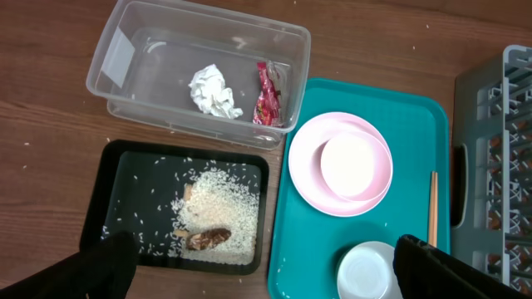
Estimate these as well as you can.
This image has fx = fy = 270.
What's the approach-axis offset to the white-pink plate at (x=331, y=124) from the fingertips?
The white-pink plate at (x=331, y=124): 39.0 centimetres.

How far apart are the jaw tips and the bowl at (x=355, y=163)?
About 41.6 centimetres from the bowl at (x=355, y=163).

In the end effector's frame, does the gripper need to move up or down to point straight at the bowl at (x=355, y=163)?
Go down.

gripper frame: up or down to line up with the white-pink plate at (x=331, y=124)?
The gripper should go down.

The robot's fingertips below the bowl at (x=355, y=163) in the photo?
Yes.

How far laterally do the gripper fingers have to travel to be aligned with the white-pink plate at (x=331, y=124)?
11.6 centimetres right, approximately.

